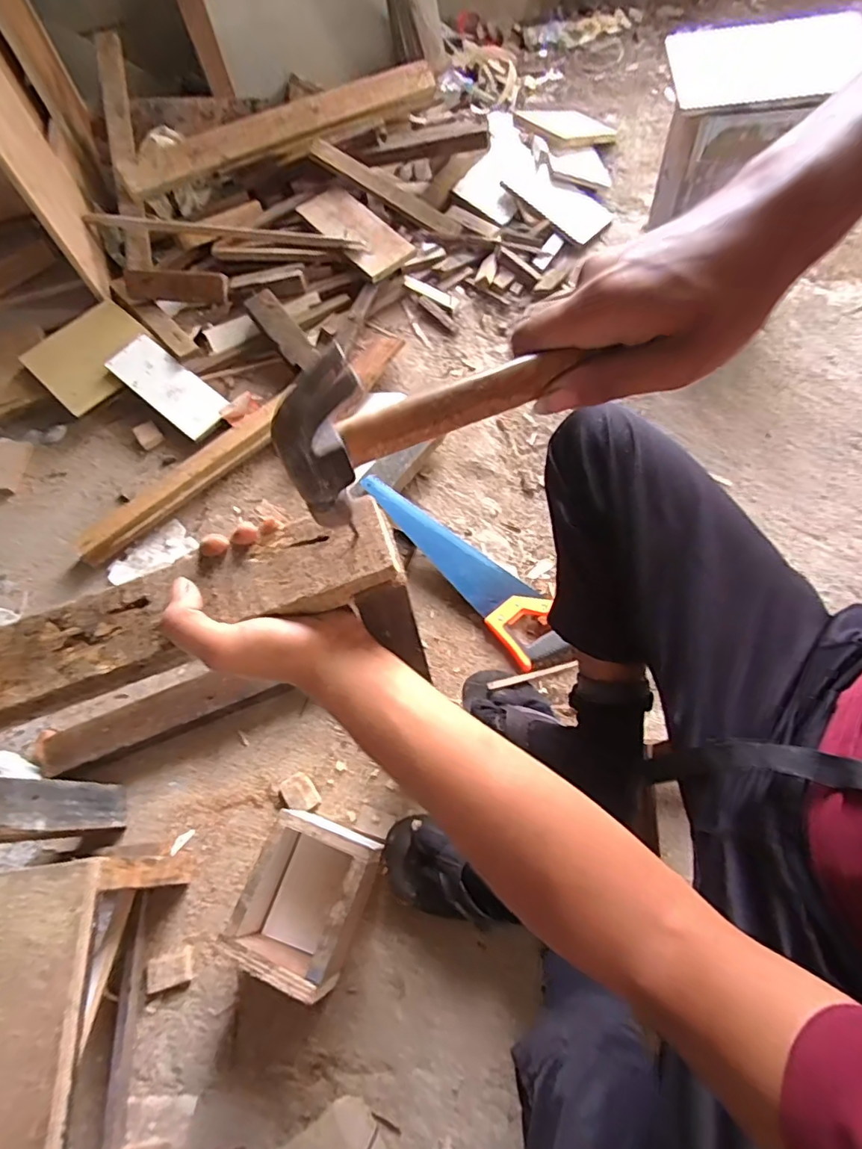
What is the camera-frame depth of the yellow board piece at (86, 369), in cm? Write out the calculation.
Edges: (46, 390), (139, 323)
Physical span parallel to the image plane ≈ 23.8 cm
Span in the image = √((139 − 46)² + (390 − 323)²) = 115 px
Focal length ≈ 540 px
Depth = focal length × physical span ÷ span in the image = 540 × 23.8 ÷ 115 = 111.8 cm
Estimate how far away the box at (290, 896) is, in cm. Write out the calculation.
Edges: (344, 826), (268, 986)
Physical span parallel to the image plane ≈ 21.4 cm
Span in the image = √((344 − 268)² + (986 − 826)²) = 177 px
Depth = focal length × physical span ÷ span in the image = 540 × 21.4 ÷ 177 = 65.3 cm
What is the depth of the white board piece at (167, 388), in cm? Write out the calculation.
Edges: (121, 349), (216, 425)
Physical span parallel to the image plane ≈ 24.3 cm
Span in the image = √((216 − 121)² + (425 − 349)²) = 122 px
Depth = focal length × physical span ÷ span in the image = 540 × 24.3 ÷ 122 = 107.6 cm
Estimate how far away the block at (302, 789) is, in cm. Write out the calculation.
Edges: (291, 775), (311, 812)
Physical span parallel to the image plane ≈ 5.9 cm
Span in the image = √((311 − 291)² + (812 − 775)²) = 42 px
Depth = focal length × physical span ÷ span in the image = 540 × 5.9 ÷ 42 = 75.9 cm
